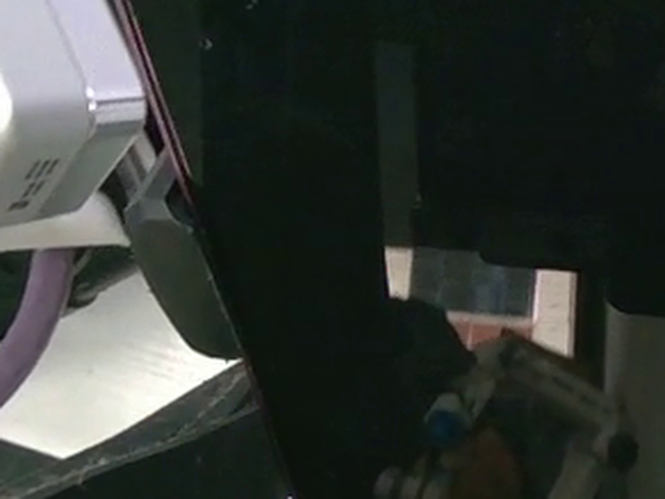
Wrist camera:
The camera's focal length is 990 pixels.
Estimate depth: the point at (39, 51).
The camera is 167 millimeters from the point at (39, 51).
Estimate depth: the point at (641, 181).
The camera is 96 millimeters from the point at (641, 181).
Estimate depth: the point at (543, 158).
The camera is 97 millimeters from the point at (543, 158).
